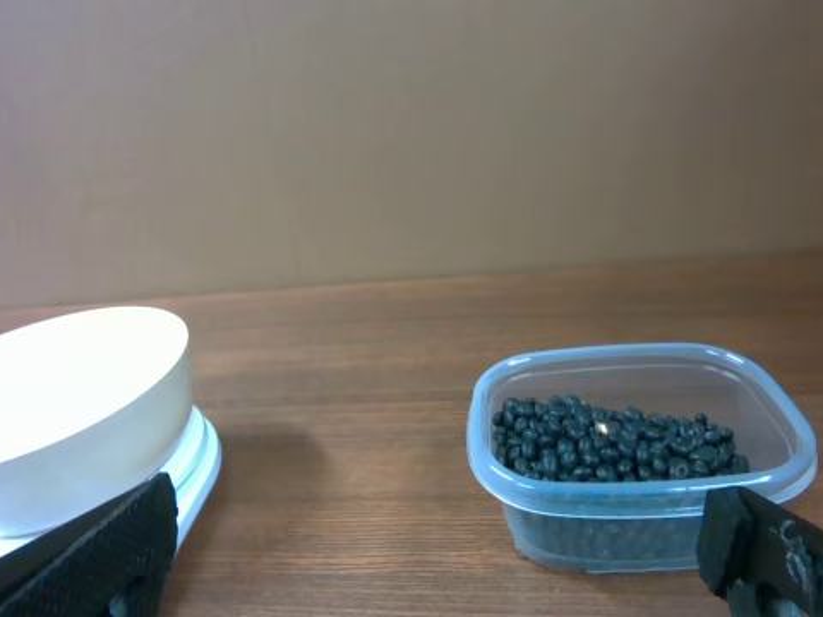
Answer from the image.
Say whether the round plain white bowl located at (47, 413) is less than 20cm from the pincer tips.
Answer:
No.
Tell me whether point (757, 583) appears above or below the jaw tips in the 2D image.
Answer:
Below.
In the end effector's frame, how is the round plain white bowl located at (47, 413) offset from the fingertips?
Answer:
Left by 27.0cm, then down by 14.7cm, then forward by 23.3cm.
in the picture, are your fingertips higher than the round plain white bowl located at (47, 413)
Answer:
No.
